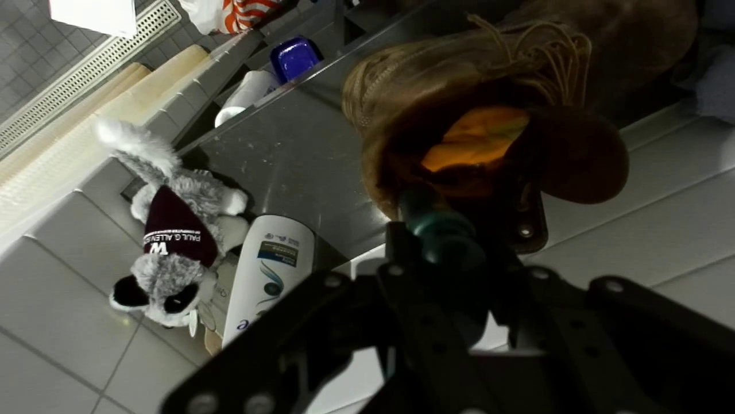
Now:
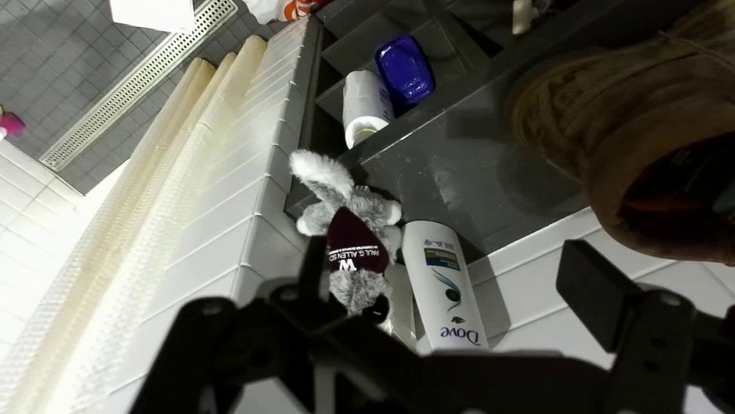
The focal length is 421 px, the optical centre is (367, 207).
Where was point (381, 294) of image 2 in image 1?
[194, 283]
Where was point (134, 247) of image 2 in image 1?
out of view
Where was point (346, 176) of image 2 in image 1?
[167, 152]
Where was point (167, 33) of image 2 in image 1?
[108, 36]
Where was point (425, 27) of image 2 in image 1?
[324, 30]
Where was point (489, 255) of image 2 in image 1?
[352, 260]
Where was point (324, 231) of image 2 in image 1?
[145, 212]
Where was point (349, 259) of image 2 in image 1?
[162, 242]
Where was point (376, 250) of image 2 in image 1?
[198, 236]
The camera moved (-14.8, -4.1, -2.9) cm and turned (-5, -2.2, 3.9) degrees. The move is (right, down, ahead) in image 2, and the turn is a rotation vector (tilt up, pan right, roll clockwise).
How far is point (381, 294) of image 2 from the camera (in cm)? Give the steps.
Match in image 1: (194, 283)
Lens distortion: small
Without the rotation = (194, 283) rotated by (5, 2.2, -3.9) degrees = (219, 255)
Disparity in x = 219 − 381 = -162 px
Pixels from centre = 219 − 367 = -148 px
Depth = (focal length × move right − pixels from centre × move ahead) / disparity = (421 × (-14.8) − (-148) × (-2.9)) / (-162) = (-6230.8 − 429.2) / (-162) = -6660 / (-162) = 41.1 cm
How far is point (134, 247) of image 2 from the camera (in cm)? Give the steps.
Match in image 1: out of view, so can't triangulate
Depth by eye ≈ 49.9 cm
